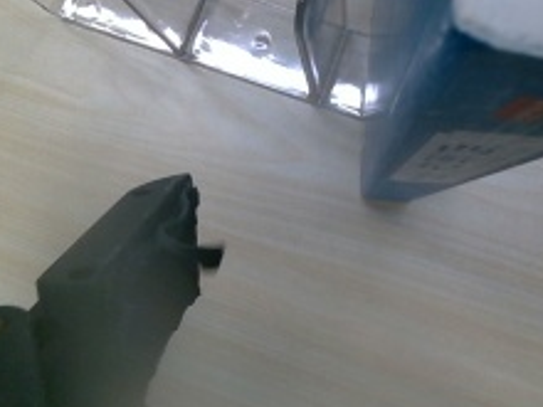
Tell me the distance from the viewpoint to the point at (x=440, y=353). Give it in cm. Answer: roughly 27.1 cm
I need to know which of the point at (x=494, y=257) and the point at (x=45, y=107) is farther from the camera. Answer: the point at (x=45, y=107)
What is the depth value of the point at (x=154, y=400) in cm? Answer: roughly 29.3 cm
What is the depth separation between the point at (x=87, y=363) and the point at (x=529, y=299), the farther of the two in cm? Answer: roughly 19.3 cm
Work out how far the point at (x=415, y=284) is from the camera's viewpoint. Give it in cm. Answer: roughly 27.4 cm
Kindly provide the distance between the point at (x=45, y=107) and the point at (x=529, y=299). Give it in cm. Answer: roughly 28.0 cm
